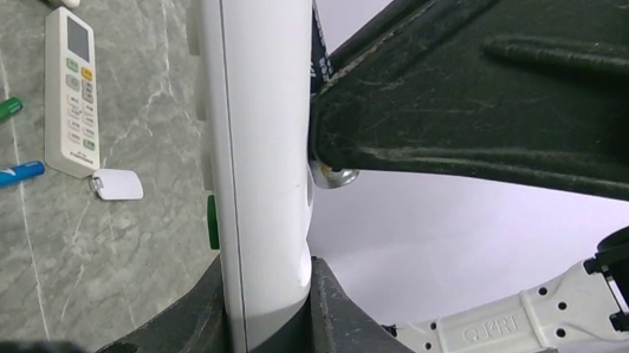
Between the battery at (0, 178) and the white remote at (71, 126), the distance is 74 mm.
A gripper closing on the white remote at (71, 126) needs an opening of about 38 mm.
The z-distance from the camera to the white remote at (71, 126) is 346 mm.
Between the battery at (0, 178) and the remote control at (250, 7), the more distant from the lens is the battery.
